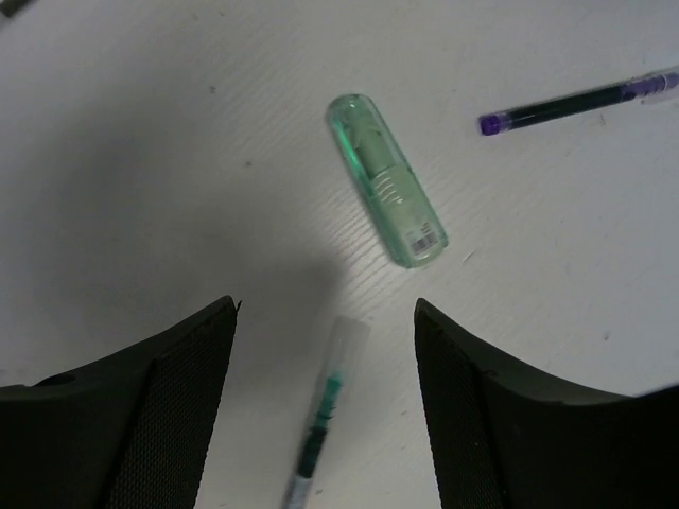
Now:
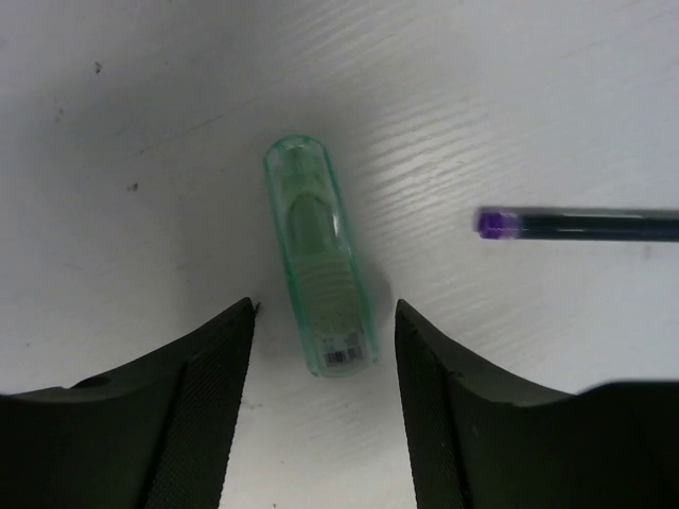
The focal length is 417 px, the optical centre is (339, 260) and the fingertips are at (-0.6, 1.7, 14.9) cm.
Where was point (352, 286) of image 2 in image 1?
[414, 188]
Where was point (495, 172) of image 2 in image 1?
[481, 90]
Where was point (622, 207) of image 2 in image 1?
[570, 92]
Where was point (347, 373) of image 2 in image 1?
[430, 257]
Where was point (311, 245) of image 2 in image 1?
[379, 165]
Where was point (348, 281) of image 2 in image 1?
[411, 185]
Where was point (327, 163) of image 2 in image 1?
[373, 107]
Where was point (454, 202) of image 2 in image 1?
[460, 118]
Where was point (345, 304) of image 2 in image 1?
[413, 202]
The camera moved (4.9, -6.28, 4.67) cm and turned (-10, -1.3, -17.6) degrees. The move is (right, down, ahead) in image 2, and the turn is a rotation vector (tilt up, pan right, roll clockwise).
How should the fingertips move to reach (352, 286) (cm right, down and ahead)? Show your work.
Match in image 1: (414, 188)
Lens distortion: small
Corrected for the turn = (414, 188) rotated by (10, 1.3, 17.6) degrees = (458, 140)
Parallax in y = 140 - 286 = -146 px
Pixels from centre = 140 - 260 = -120 px
Depth = (focal length * move down - pixels from centre * move ahead) / parallax = (417 * (-6.28) - (-120) * 4.67) / (-146) = (-2618.76 - (-560.4)) / (-146) = -2058.36 / (-146) = 14.1 cm
Right of the camera = (x - centre x) * depth / focal length = (352 - 339) * 14.1 / 417 = 0.4 cm
Down from the camera = (y - centre y) * depth / focal length = (286 - 260) * 14.1 / 417 = 0.9 cm
From the fingertips = (right, down, depth) - fingertips = (0.4, 0.9, 14.1) - (-0.6, 1.7, 14.9) = (1.0, -0.8, -0.8) cm
Between the fingers? maybe
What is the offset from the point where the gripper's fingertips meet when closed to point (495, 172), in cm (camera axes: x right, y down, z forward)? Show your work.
Match in image 1: (481, 90)
Lens distortion: small
Corrected for the turn = (481, 90) rotated by (10, 1.3, 17.6) degrees = (565, 56)
Parallax in y = 56 - 172 = -116 px
Pixels from centre = 56 - 260 = -204 px
Depth = (focal length * move down - pixels from centre * move ahead) / parallax = (417 * (-6.28) - (-204) * 4.67) / (-116) = (-2618.76 - (-952.68)) / (-116) = -1666.08 / (-116) = 14.4 cm
Right of the camera = (x - centre x) * depth / focal length = (495 - 339) * 14.4 / 417 = 5.4 cm
Down from the camera = (y - centre y) * depth / focal length = (172 - 260) * 14.4 / 417 = -3.0 cm
From the fingertips = (right, down, depth) - fingertips = (5.4, -3.0, 14.4) - (-0.6, 1.7, 14.9) = (6.0, -4.7, -0.5) cm
Between the fingers? no
